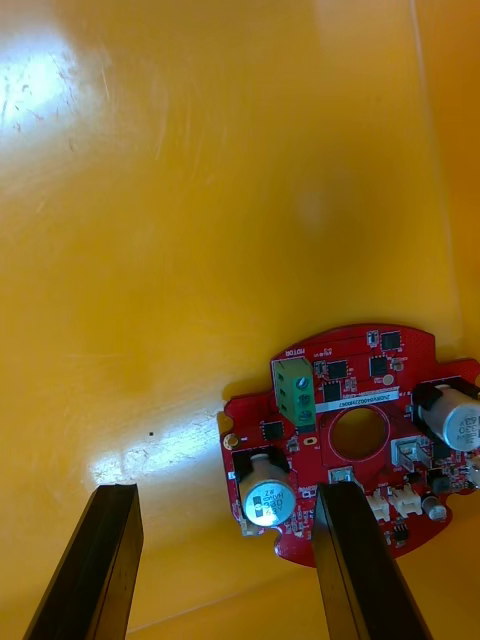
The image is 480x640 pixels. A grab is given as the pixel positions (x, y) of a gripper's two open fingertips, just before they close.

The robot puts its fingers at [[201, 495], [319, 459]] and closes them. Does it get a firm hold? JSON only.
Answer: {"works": true}

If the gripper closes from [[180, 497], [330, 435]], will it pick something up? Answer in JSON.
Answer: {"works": true}

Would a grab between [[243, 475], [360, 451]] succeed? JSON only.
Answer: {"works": false, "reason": "misses"}

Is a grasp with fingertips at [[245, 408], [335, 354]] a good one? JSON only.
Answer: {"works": true}

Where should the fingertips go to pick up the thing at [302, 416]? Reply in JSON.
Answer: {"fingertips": [[240, 388], [338, 383]]}

